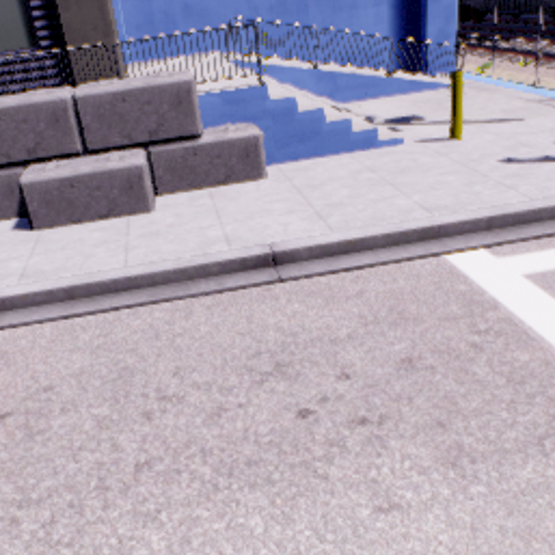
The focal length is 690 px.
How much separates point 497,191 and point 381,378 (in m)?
5.07

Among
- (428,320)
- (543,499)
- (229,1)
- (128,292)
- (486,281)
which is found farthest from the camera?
(229,1)

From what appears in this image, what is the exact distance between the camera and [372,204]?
1032 cm

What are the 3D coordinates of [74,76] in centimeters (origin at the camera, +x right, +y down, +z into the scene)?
(-353, -337, 1247)

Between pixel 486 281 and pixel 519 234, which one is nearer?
pixel 486 281

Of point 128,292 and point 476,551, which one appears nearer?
point 476,551

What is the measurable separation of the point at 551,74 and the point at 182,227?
46.8 feet

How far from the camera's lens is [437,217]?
30.7 ft

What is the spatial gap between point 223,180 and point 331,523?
28.3ft

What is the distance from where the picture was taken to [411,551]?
4.14 metres

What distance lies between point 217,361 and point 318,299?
5.57ft

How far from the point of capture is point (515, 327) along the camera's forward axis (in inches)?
269

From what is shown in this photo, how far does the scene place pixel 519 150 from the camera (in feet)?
40.4

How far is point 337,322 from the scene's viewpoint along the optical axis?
734cm

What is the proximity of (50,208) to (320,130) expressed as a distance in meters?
5.22

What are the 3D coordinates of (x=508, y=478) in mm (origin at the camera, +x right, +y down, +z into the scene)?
(1605, 1416, 4711)

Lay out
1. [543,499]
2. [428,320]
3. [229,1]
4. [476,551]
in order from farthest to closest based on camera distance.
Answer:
[229,1] → [428,320] → [543,499] → [476,551]

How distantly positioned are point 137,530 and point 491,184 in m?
7.88

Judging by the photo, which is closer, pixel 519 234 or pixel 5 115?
pixel 519 234

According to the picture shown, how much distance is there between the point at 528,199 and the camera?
9.69 m

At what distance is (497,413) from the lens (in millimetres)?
5466

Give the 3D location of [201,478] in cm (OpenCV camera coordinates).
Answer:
(-58, 153, 505)

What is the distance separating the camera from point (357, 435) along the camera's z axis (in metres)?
5.38
